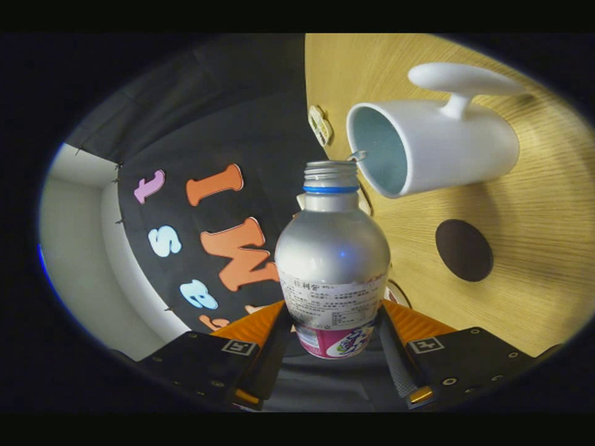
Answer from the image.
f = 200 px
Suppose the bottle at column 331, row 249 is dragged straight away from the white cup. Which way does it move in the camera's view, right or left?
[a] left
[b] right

a

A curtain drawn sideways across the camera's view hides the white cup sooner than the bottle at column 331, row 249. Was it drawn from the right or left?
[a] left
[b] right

b

